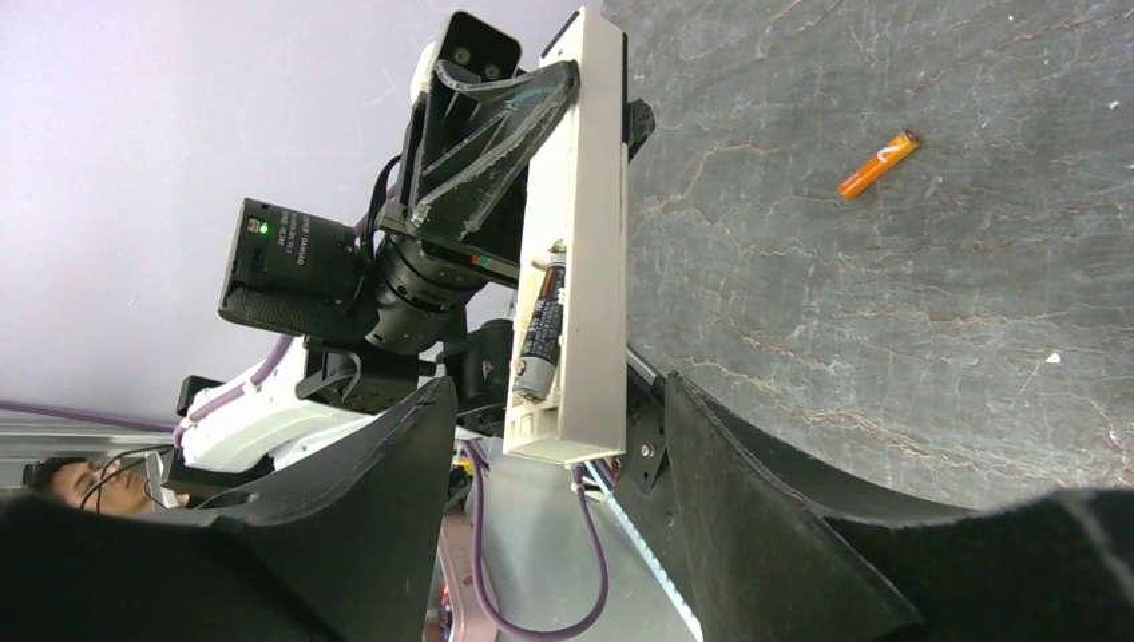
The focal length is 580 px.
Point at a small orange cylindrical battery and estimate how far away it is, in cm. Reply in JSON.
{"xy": [903, 143], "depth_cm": 28.1}
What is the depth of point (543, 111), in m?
0.184
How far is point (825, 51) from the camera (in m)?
0.342
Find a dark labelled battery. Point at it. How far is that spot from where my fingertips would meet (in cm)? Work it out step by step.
Where the fingertips would meet: pixel (558, 389), depth ≈ 14.9 cm
Dark labelled battery: pixel (536, 364), depth ≈ 15.2 cm
Ahead = object depth - fingertip depth = 15.2 - 14.9 = 0.3 cm
Right of the fingertips ≈ -0.6 cm
Down from the fingertips ≈ -0.6 cm
Total distance = √(ahead² + right² + down²) = √(0.3² + (-0.6)² + (-0.6)²) = 0.9 cm
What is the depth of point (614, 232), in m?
0.171
